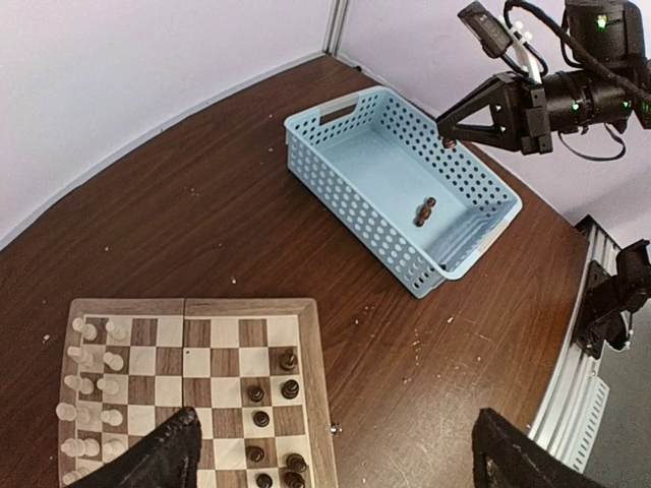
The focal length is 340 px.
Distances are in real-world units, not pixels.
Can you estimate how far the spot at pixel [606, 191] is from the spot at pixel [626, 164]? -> 7.6 centimeters
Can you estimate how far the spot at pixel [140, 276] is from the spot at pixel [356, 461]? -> 32.4 centimeters
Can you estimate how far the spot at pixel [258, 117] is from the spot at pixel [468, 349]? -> 48.3 centimeters
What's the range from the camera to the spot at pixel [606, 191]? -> 54.0 centimeters
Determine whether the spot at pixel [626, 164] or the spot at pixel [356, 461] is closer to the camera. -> The spot at pixel [356, 461]
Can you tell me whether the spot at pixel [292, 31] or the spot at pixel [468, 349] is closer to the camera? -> The spot at pixel [468, 349]
